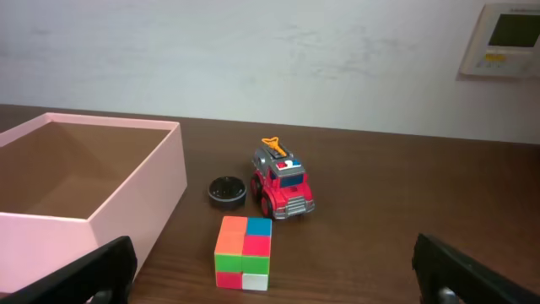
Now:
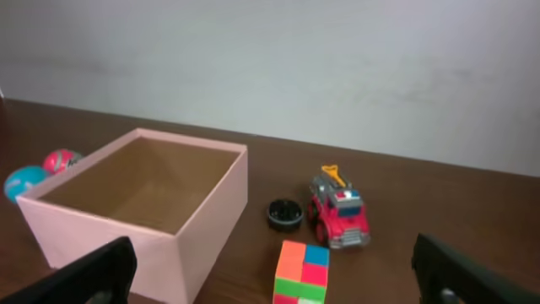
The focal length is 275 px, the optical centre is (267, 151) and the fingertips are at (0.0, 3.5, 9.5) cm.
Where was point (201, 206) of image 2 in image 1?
[121, 186]
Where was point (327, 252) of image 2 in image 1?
[270, 223]
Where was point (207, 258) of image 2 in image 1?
[139, 246]
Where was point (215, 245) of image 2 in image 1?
[149, 231]
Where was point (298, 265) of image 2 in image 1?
[239, 239]
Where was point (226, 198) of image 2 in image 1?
[157, 179]
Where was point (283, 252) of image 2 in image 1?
[223, 228]
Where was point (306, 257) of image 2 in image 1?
[248, 230]
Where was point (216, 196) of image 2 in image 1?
[142, 174]
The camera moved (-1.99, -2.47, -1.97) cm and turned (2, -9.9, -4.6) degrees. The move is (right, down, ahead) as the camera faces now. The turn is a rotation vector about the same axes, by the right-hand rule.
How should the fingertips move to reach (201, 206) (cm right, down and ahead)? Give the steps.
Same point in image 1: (121, 186)
Lens distortion: small
Without the rotation = (121, 186) rotated by (-2, 9.9, 4.6) degrees = (174, 184)
Shift in x = 174 - 201 = -27 px
Pixels from centre = 174 - 267 = -93 px
Depth = (focal length · move right - pixels from centre · move ahead) / shift = (275 · (-1.99) - (-93) · (-1.97)) / (-27) = (-547.25 - 183.21) / (-27) = -730.46 / (-27) = 27.1 cm
Right of the camera = (x - centre x) · depth / focal length = (201 - 267) · 27.1 / 275 = -6.5 cm
Down from the camera = (y - centre y) · depth / focal length = (206 - 151) · 27.1 / 275 = 5.4 cm
Offset = (right, down, depth) - fingertips = (-6.5, 5.4, 27.1) - (0.0, 3.5, 9.5) = (-6.5, 1.9, 17.6) cm
Between the fingers? no
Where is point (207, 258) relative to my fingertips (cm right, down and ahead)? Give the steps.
Same point in image 1: (139, 246)
Lens distortion: small
Without the rotation = (139, 246) rotated by (-2, 9.9, 4.6) degrees = (185, 242)
Shift in x = 185 - 207 = -22 px
Pixels from centre = 185 - 267 = -82 px
Depth = (focal length · move right - pixels from centre · move ahead) / shift = (275 · (-1.99) - (-82) · (-1.97)) / (-22) = (-547.25 - 161.54) / (-22) = -708.79 / (-22) = 32.2 cm
Right of the camera ≈ -7.1 cm
Down from the camera ≈ 12.7 cm
Offset = (right, down, depth) - fingertips = (-7.1, 12.7, 32.2) - (0.0, 3.5, 9.5) = (-7.1, 9.2, 22.7) cm
Between the fingers? no
